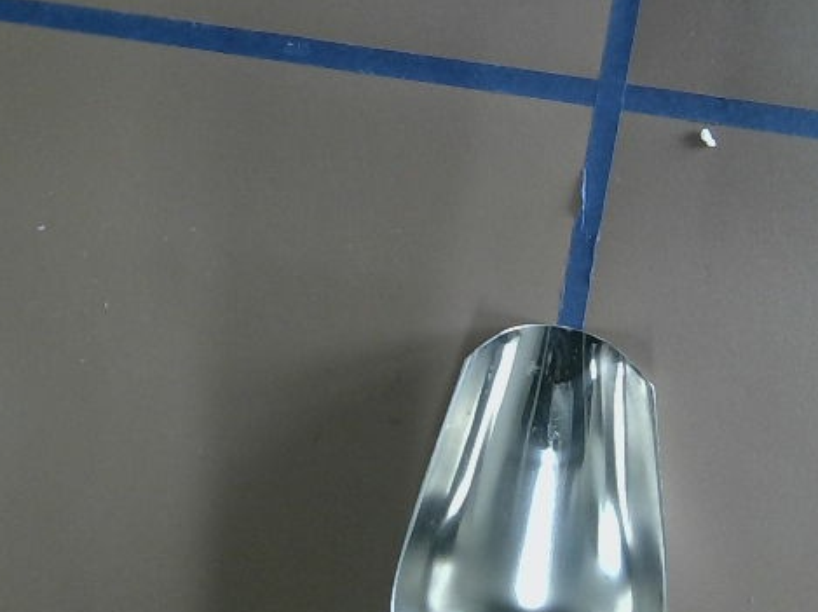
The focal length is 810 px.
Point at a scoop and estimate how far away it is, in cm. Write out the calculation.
Pixel: (527, 607)
Opposite edges: (410, 523), (661, 523)
Size in the image = 661 - 410 = 251 px
Physical size: about 9.4 cm
Distance = focal length * physical size / size in the image = 810 * 9.4 / 251 = 30.3 cm
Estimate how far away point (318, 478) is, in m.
0.329
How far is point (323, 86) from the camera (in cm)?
31.2
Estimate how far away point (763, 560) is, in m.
0.319
